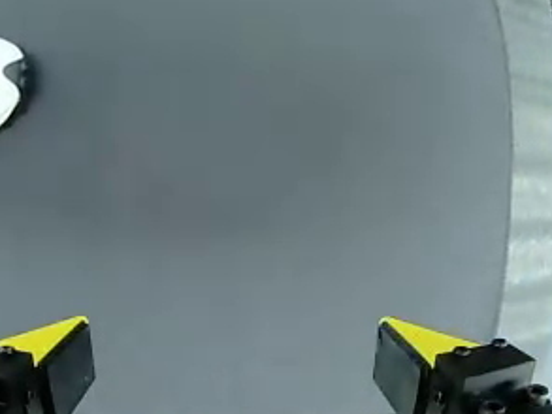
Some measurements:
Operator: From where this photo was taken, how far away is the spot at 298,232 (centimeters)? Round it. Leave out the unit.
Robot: 36
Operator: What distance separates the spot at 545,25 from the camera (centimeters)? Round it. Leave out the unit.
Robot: 41
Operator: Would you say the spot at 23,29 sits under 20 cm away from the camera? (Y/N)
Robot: N
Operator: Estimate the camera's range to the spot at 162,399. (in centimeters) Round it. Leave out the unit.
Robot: 35
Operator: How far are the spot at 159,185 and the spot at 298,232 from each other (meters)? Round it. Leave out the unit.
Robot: 0.13
